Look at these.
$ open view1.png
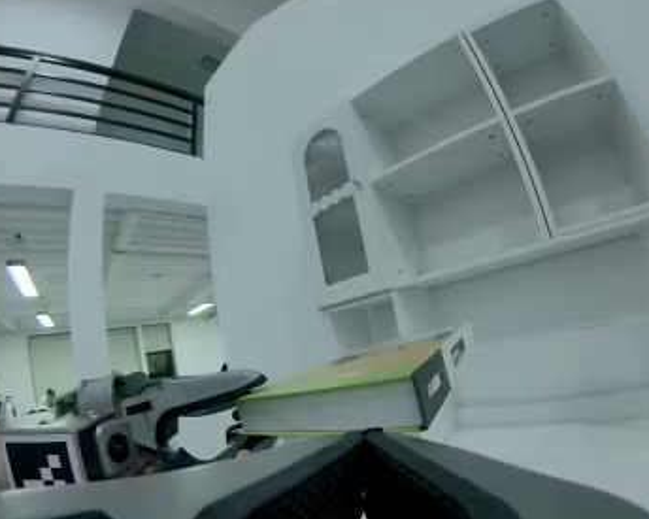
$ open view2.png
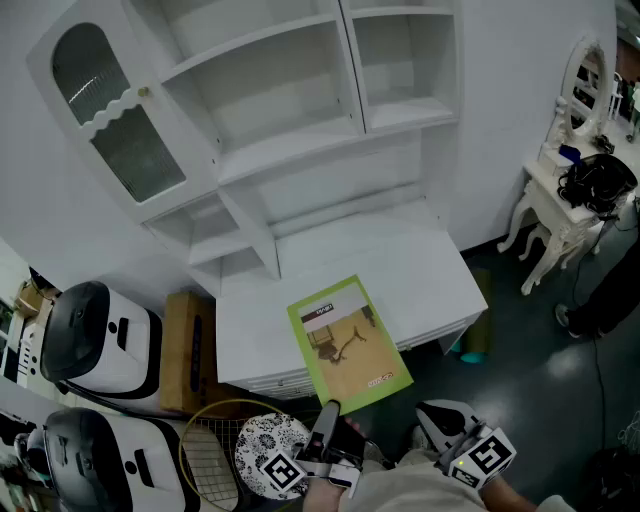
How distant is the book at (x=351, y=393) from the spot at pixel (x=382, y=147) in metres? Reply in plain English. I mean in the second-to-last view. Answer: Straight-line distance, the spot at pixel (x=382, y=147) to the book at (x=351, y=393): 0.95 metres.
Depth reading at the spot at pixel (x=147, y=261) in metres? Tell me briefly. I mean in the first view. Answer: The depth at the spot at pixel (x=147, y=261) is 3.36 metres.
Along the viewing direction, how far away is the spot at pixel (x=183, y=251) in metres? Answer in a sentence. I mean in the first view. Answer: The camera's distance to the spot at pixel (x=183, y=251) comes out to 3.35 metres.
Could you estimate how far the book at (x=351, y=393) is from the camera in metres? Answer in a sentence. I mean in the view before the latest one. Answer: Looking through the camera, the book at (x=351, y=393) is about 0.15 metres away.
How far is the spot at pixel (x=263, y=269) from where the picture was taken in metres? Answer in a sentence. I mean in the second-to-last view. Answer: The distance from the camera to the spot at pixel (x=263, y=269) is 1.66 metres.
